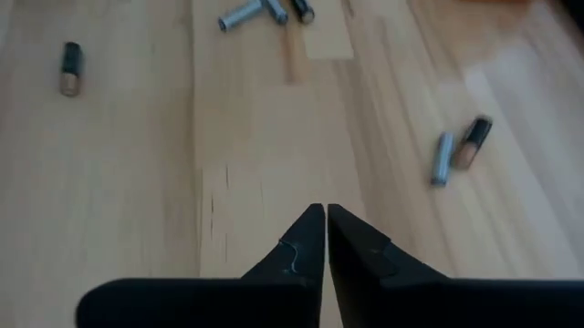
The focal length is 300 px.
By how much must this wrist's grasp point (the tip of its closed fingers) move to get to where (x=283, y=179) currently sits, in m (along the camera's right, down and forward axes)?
(-0.018, -0.010, 0.095)

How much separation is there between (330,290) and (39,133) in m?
0.217

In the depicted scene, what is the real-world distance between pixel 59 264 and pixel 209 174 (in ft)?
0.321

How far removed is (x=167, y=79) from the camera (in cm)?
22.5

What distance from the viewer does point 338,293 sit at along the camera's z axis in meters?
0.085

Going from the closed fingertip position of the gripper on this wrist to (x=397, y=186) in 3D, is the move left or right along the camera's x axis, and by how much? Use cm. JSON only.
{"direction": "right", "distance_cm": 6.3}

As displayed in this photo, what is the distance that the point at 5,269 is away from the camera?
16.5 cm

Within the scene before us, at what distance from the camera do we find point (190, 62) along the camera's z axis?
234 mm

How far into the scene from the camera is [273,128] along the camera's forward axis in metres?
0.219

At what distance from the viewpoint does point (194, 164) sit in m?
0.201

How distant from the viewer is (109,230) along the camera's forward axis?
0.179 m

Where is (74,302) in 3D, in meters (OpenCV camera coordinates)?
(-0.122, 0.075, 0.162)

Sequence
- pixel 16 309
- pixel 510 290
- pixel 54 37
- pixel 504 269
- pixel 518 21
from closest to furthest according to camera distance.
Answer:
pixel 510 290 < pixel 16 309 < pixel 504 269 < pixel 54 37 < pixel 518 21

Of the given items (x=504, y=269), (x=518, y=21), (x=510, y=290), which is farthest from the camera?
(x=518, y=21)

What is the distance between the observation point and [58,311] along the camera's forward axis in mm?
160

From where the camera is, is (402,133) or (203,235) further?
(402,133)

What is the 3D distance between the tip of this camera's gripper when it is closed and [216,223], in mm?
100

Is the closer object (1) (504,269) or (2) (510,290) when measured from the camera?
(2) (510,290)

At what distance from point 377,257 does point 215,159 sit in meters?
0.158

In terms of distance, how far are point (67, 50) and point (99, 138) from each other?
0.080 m

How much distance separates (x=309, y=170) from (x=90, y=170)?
0.473ft

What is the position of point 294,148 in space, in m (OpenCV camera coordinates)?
(0.000, -0.013, 0.214)

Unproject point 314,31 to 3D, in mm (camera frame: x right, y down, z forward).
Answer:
(17, -119, 262)

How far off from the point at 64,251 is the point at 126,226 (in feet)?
0.116

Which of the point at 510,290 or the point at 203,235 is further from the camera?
the point at 203,235

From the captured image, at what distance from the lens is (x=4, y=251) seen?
0.551ft

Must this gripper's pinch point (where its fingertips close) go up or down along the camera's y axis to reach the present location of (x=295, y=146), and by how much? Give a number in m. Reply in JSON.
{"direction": "up", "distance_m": 0.033}
